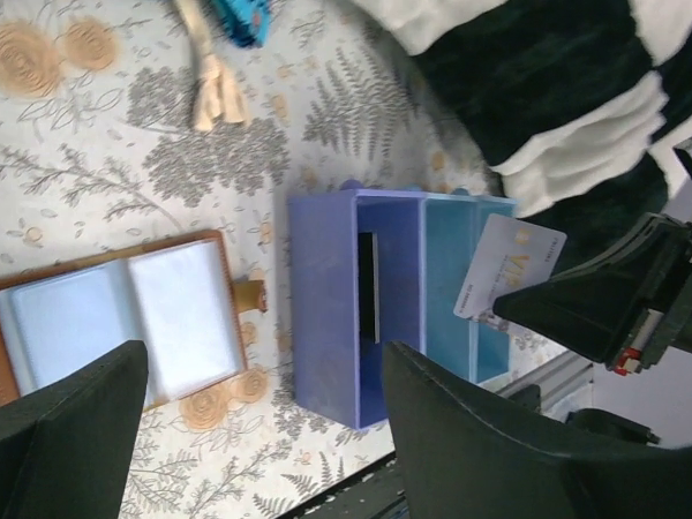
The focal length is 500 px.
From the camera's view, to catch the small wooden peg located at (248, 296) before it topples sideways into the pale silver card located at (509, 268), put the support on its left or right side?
right
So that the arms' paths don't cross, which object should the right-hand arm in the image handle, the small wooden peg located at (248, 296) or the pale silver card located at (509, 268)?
the pale silver card
